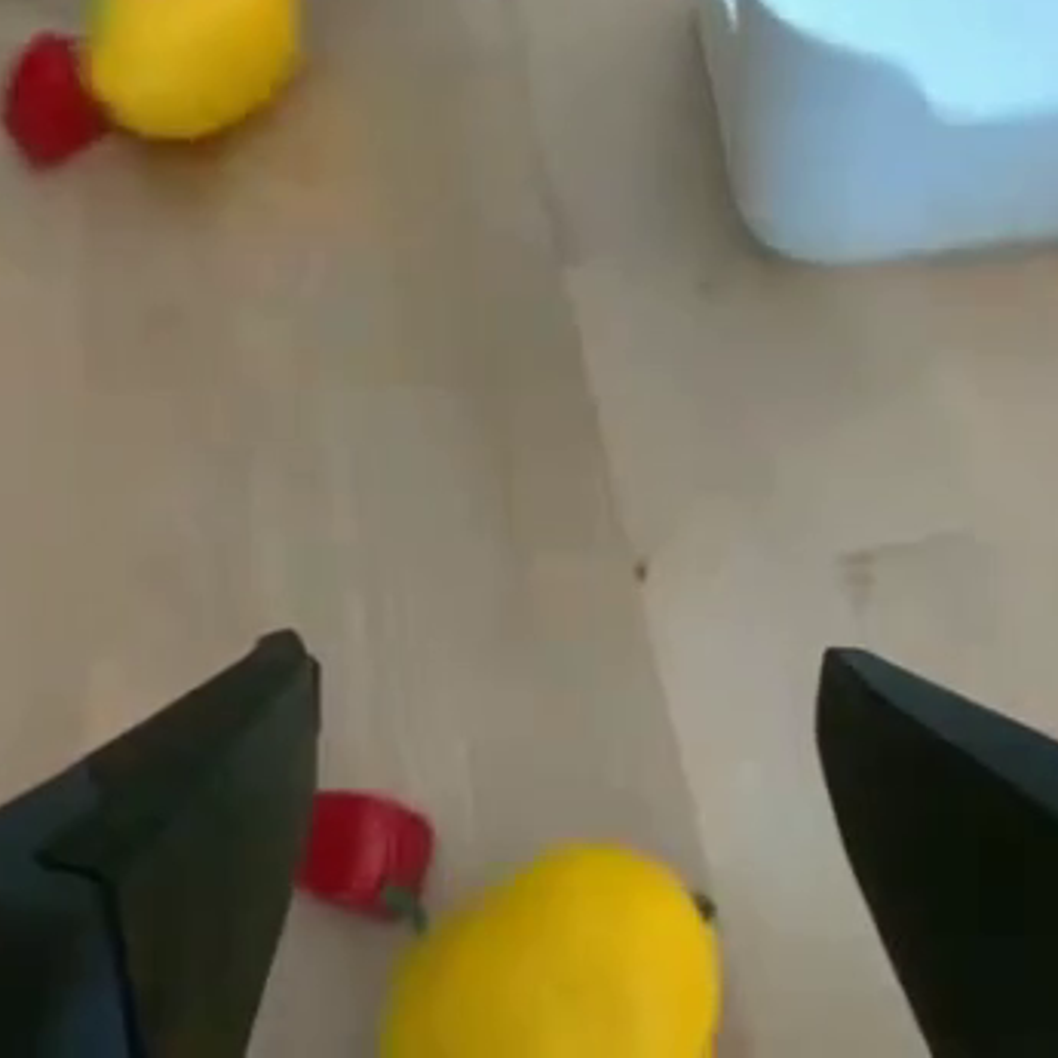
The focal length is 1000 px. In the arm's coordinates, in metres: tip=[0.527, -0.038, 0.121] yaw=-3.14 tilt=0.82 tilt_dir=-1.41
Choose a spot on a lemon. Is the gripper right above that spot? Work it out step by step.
Lemon: at (559, 952)
Going straight down, the gripper lands at: (633, 831)
Error right in the image ≈ -0.012 m
Error up in the image ≈ -0.026 m
Image right, in the arm's axes = (cos(yaw), sin(yaw)) = (cos(-3.14), sin(-3.14)) = (-1.000, -0.002)
Image up, in the arm's axes = (-sin(yaw), cos(yaw)) = (0.002, -1.000)
Move = error right * image right + error up * image up = -0.012 * (-1.000, -0.002) + (-0.026) * (0.002, -1.000) = (0.012, 0.026) m
Target = tip + move = (0.527, -0.038) + (0.012, 0.026) = (0.539, -0.012) m
Distance to move = sqrt(0.012^2 + 0.026^2) = 0.029 m
Lined up (within 0.02 m)? 0.029 >= 0.02, so no
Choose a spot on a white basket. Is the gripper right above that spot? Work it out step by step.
White basket: at (976, 182)
Going straight down, the gripper lands at: (633, 831)
Error right in the image ≈ 0.089 m
Error up in the image ≈ 0.140 m
Image right, in the arm's axes = (cos(yaw), sin(yaw)) = (cos(-3.14), sin(-3.14)) = (-1.000, -0.002)
Image up, in the arm's axes = (-sin(yaw), cos(yaw)) = (0.002, -1.000)
Move = error right * image right + error up * image up = 0.089 * (-1.000, -0.002) + 0.140 * (0.002, -1.000) = (-0.089, -0.140) m
Target = tip + move = (0.527, -0.038) + (-0.089, -0.140) = (0.438, -0.178) m
Distance to move = sqrt((-0.089)^2 + (-0.140)^2) = 0.166 m
Lined up (within 0.02 m)? 0.166 >= 0.02, so no
